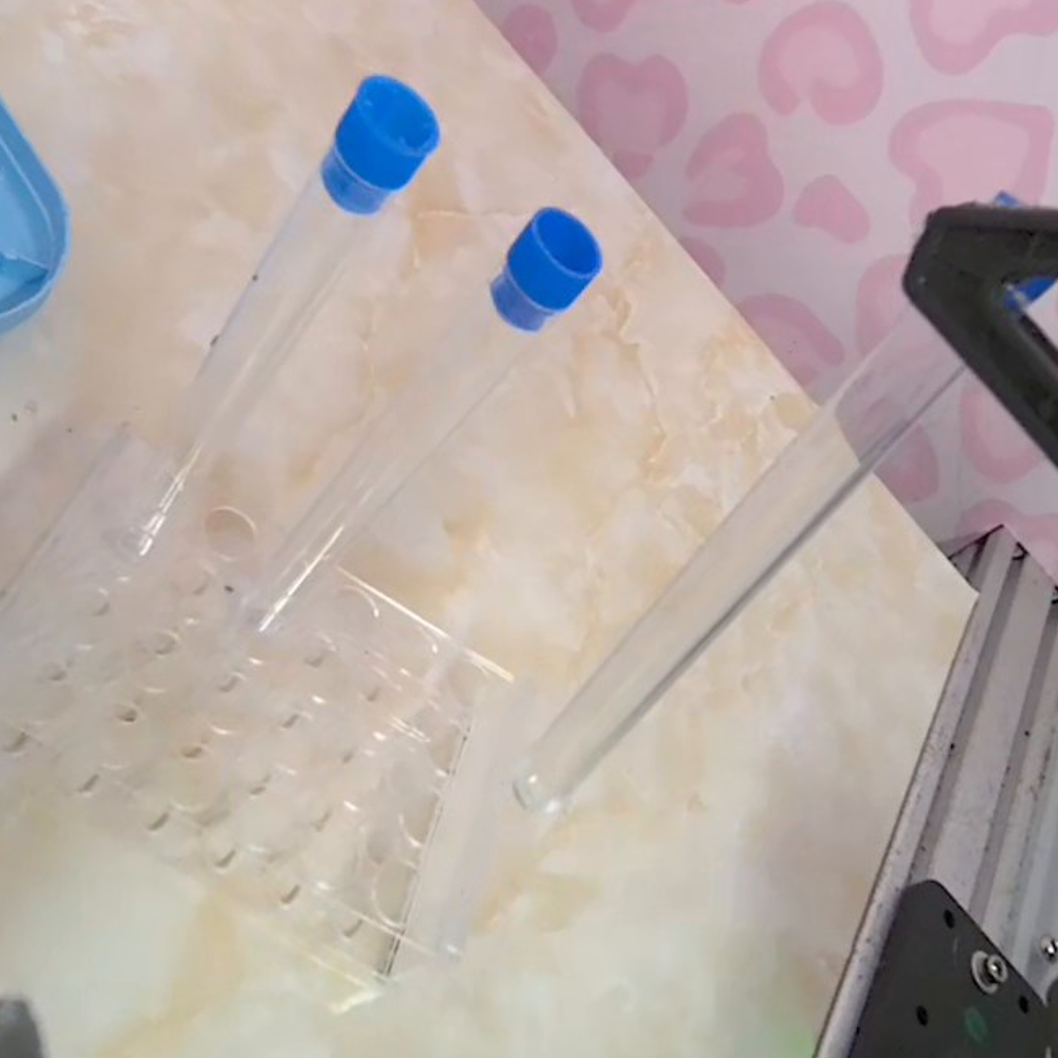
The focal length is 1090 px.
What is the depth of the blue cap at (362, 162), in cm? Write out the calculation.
True span ≈ 2.3 cm
Opposite edges: (335, 201), (414, 92)
Span in pixels = √((414 − 335)² + (201 − 92)²) = 135 px
Depth = focal length × true span / span in pixels = 1090 × 2.3 / 135 = 18.6 cm
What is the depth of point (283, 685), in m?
0.306
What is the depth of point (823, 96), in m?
0.525
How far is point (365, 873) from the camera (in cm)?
29.4
